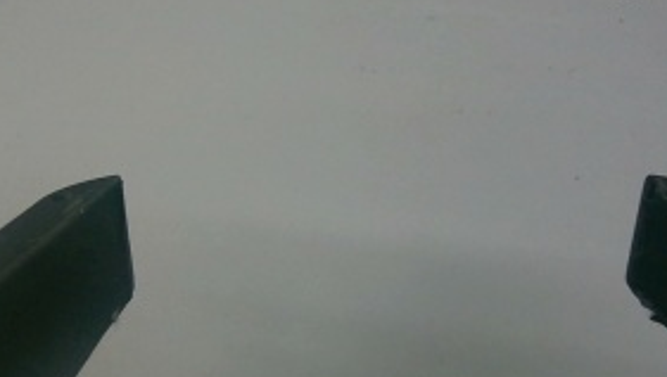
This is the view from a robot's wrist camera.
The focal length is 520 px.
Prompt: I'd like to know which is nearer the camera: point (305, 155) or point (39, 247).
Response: point (39, 247)

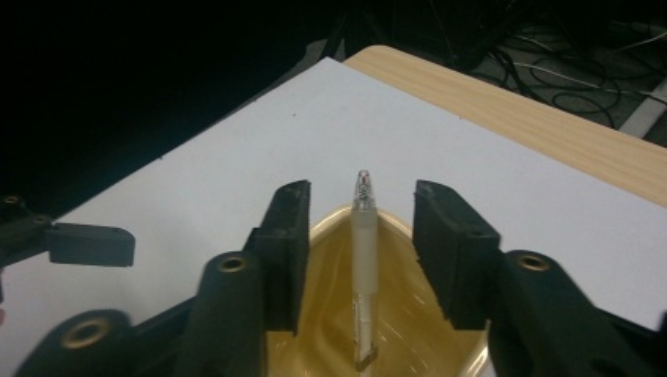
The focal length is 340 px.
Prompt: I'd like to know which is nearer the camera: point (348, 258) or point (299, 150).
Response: point (348, 258)

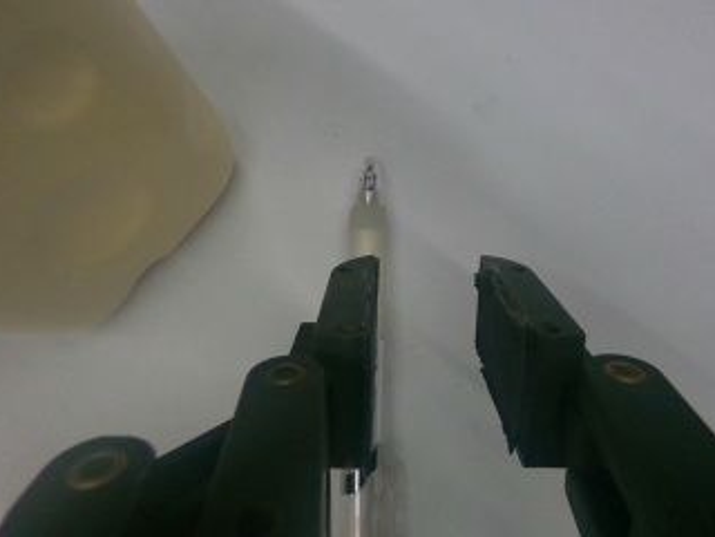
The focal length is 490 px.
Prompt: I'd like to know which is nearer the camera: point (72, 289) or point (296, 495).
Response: point (296, 495)

